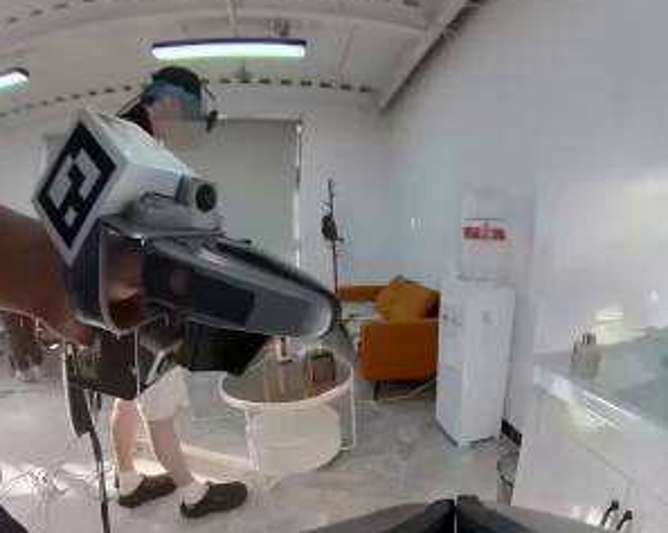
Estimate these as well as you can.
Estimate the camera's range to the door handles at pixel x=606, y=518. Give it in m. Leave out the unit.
0.39
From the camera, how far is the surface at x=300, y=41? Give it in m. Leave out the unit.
2.53
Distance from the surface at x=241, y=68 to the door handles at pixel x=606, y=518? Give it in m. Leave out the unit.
4.47
